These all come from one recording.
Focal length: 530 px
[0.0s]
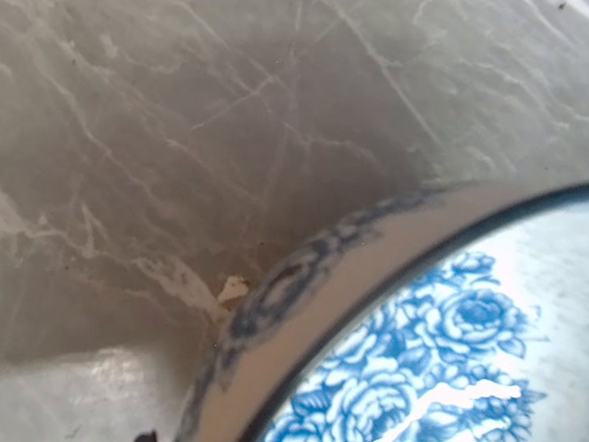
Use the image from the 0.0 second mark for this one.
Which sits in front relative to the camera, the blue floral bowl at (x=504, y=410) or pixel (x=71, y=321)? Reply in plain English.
Pixel (x=71, y=321).
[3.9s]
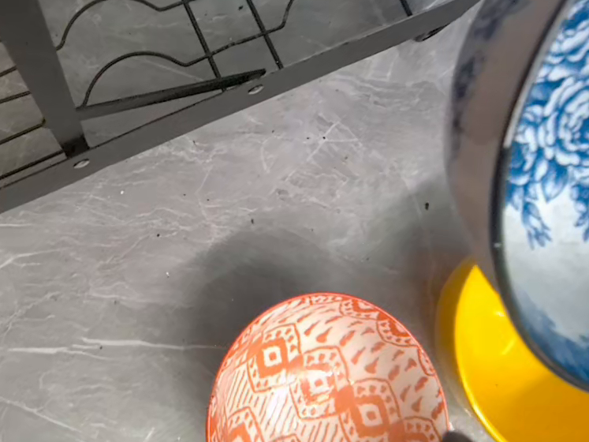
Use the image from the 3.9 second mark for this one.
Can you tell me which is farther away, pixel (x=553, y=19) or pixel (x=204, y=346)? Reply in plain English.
It would be pixel (x=204, y=346).
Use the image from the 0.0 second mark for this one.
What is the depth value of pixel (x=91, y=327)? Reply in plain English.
Approximately 12.0 cm.
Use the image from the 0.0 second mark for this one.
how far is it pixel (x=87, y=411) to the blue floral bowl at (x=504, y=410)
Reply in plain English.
About 9.7 cm.
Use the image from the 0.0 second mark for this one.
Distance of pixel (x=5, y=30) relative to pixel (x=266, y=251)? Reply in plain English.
It comes to 7.6 cm.
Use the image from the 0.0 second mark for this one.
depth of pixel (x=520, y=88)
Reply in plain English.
Maybe 14.4 cm.
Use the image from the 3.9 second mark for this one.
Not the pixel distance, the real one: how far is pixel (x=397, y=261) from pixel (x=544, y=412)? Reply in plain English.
I get 10.4 cm.
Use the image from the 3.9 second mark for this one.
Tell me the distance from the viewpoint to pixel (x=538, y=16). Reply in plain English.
It's roughly 9.4 cm from the lens.
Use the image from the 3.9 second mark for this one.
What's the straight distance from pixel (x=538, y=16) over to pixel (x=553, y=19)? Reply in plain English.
Approximately 0.4 cm.
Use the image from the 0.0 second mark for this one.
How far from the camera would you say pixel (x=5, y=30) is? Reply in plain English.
That's 9.8 cm.
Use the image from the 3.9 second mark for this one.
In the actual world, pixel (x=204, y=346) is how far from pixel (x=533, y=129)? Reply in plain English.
They're about 20.9 cm apart.
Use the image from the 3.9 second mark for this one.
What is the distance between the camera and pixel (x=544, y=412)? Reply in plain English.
Depth: 33.9 cm.
